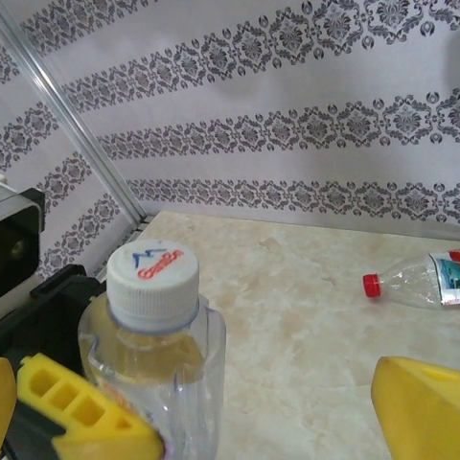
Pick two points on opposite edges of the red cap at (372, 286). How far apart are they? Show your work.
Actual span ≈ 3.3 cm
Edges: (370, 274), (374, 297)
Apparent span = √((374 − 370)² + (297 − 274)²) = 23 px
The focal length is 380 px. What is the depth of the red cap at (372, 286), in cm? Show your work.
Distance = focal length × actual span / apparent span = 380 × 3.3 / 23 = 54.5 cm
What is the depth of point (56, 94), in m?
0.843
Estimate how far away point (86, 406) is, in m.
0.147
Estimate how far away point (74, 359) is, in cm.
20.7
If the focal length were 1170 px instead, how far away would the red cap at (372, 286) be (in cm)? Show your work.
Distance = focal length × actual span / apparent span = 1170 × 3.3 / 23 = 167.9 cm
